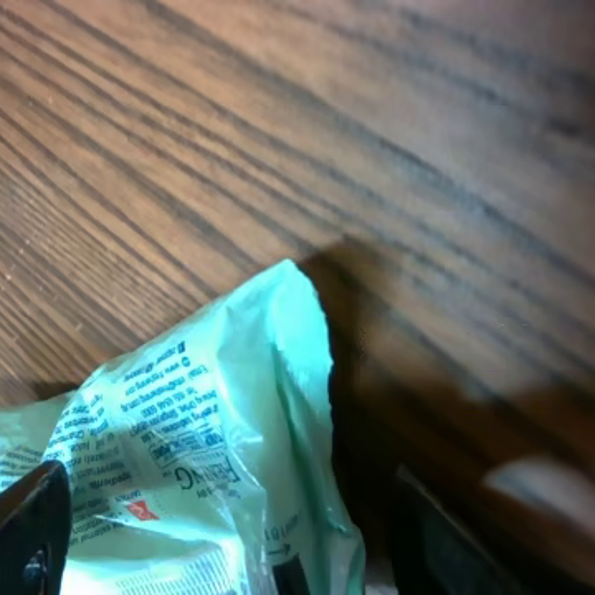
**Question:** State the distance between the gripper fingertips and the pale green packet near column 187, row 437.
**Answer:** 0.6 in

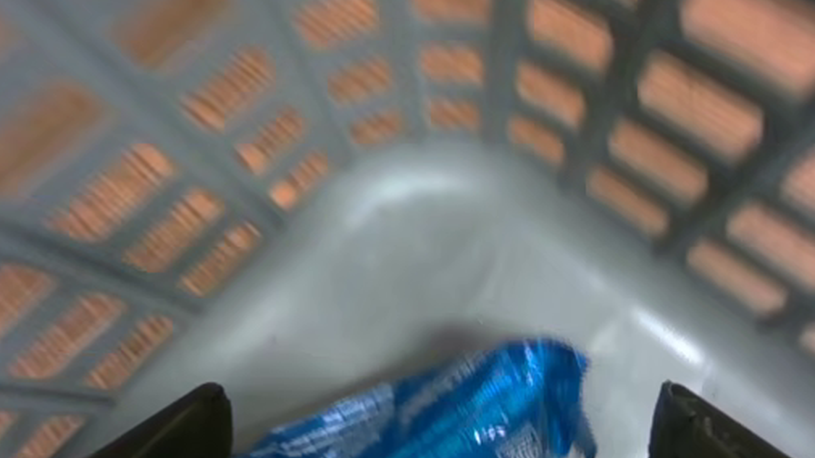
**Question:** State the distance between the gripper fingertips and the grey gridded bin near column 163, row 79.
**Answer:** 3.4 in

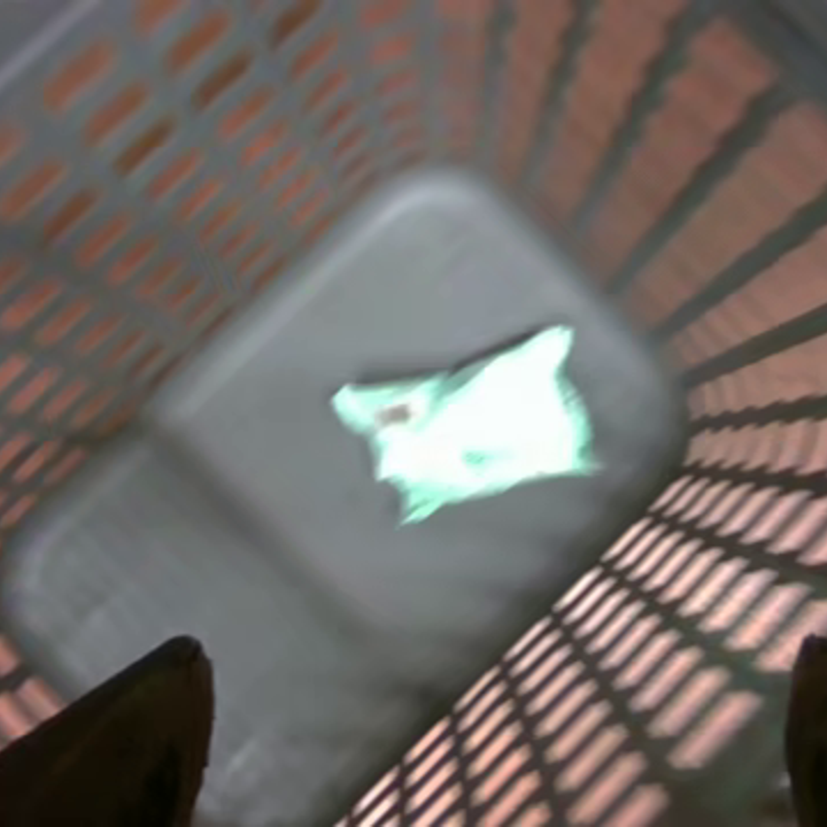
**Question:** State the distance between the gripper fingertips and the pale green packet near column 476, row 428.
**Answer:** 12.6 in

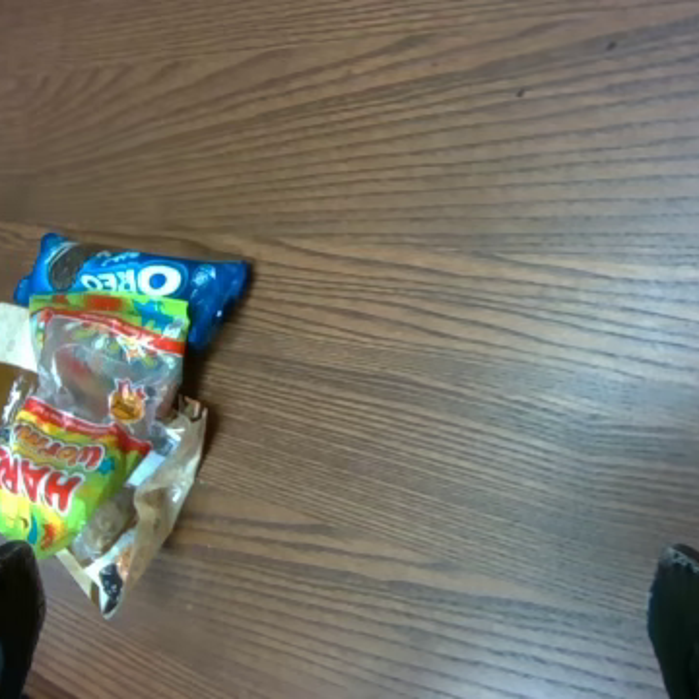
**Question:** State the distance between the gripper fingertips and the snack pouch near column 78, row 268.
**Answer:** 15.1 in

